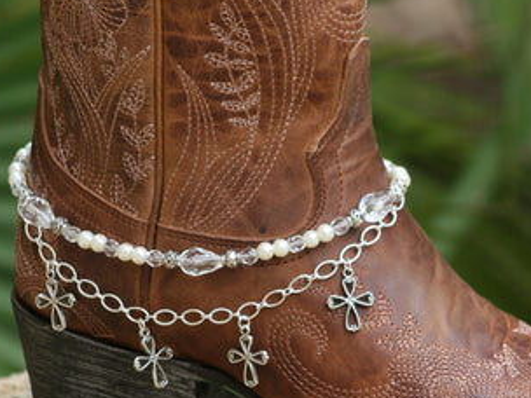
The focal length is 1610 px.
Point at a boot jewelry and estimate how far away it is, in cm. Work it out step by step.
Pixel: (198, 255)
Edge pixels: (20, 213), (379, 220)
Size in the image = sqrt((379 - 20)^2 + (220 - 213)^2) = 359 px
True size: about 13.2 cm
Depth = focal length * true size / size in the image = 1610 * 13.2 / 359 = 59.2 cm
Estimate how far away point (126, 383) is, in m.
0.611
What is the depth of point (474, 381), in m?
0.594
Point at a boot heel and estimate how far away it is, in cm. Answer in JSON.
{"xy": [119, 391], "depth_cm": 61.3}
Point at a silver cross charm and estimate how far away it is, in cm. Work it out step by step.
Pixel: (350, 301)
Edge pixels: (346, 266), (355, 330)
Size in the image = sqrt((355 - 346)^2 + (330 - 266)^2) = 65 px
True size: about 2.4 cm
Depth = focal length * true size / size in the image = 1610 * 2.4 / 65 = 59.4 cm
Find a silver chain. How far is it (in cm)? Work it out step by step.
Pixel: (196, 315)
Edge pixels: (46, 304), (353, 276)
Size in the image = sqrt((353 - 46)^2 + (304 - 276)^2) = 308 px
True size: about 11.4 cm
Depth = focal length * true size / size in the image = 1610 * 11.4 / 308 = 59.6 cm
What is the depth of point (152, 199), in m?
0.593
